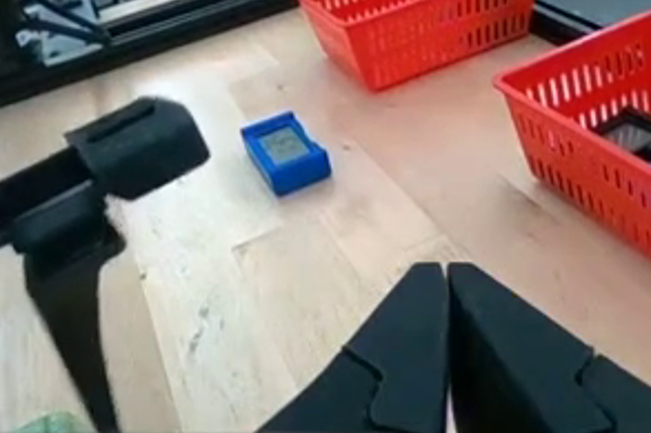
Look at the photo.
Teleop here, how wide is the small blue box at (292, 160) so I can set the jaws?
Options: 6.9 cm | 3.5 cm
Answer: 3.5 cm
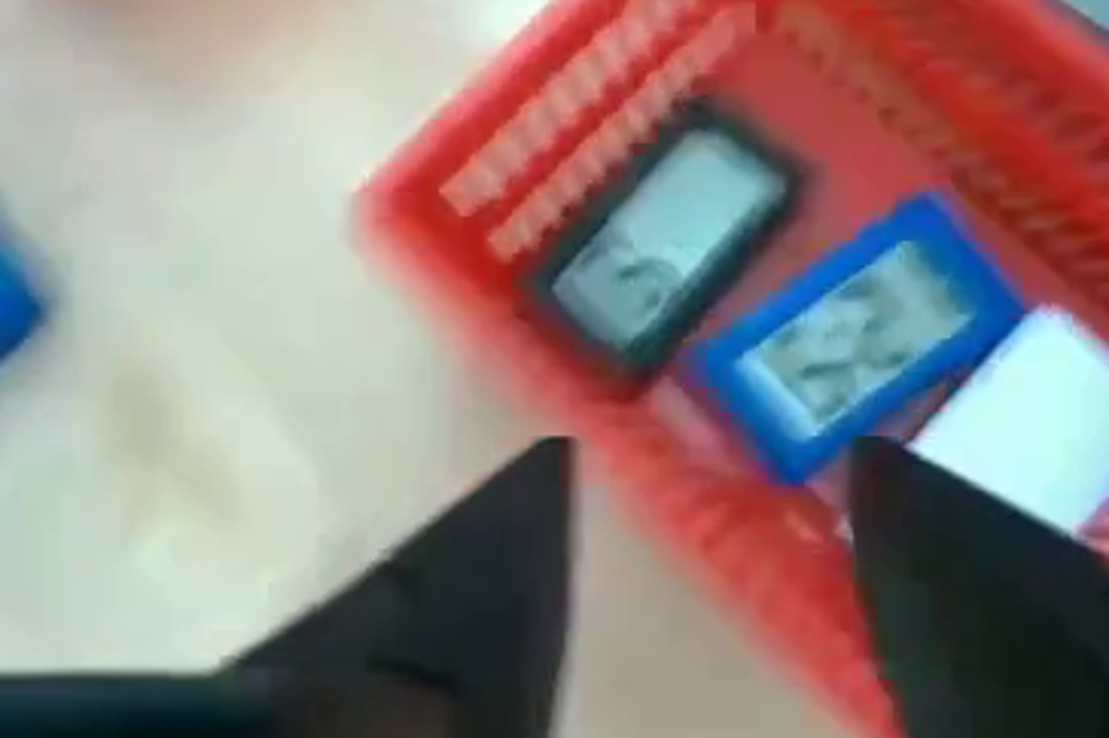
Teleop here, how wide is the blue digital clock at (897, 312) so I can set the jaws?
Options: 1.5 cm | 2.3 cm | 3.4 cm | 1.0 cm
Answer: 3.4 cm
